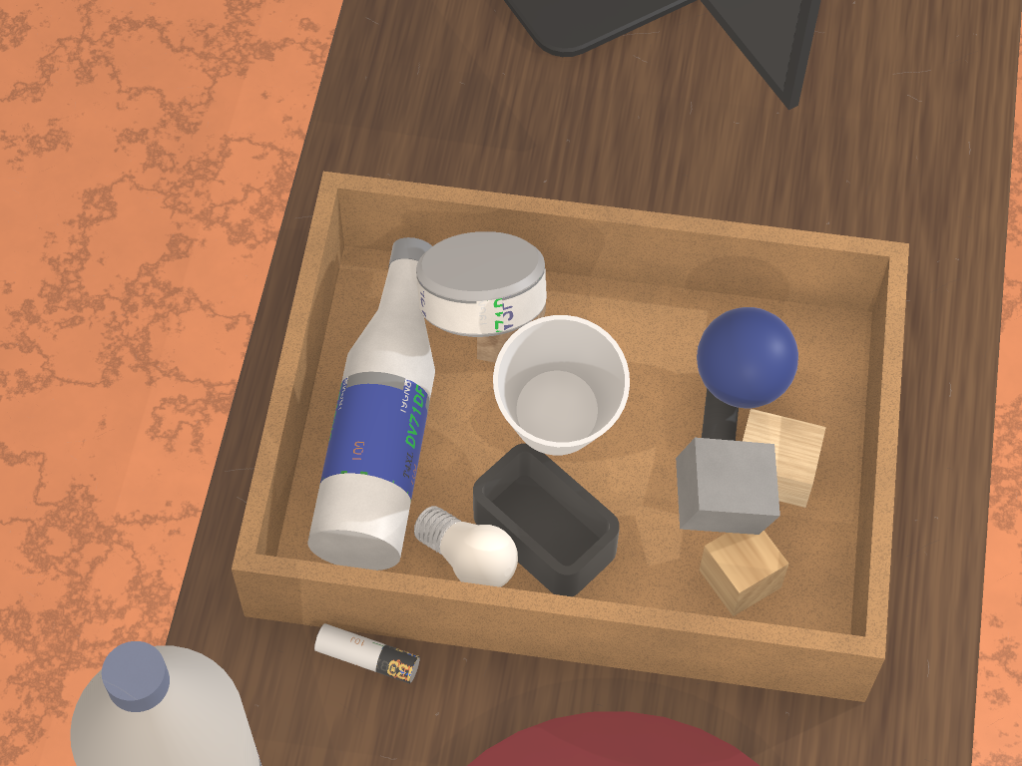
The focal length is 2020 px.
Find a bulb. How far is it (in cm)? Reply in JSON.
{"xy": [469, 547], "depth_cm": 127.4}
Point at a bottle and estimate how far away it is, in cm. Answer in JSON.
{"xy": [377, 428], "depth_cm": 130.2}
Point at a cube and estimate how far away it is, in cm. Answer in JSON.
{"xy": [743, 569], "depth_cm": 128.0}
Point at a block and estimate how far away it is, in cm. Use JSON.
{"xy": [789, 452], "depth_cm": 132.4}
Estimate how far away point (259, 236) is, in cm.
243.7
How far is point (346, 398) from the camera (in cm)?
132.3
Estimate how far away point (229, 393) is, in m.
2.332
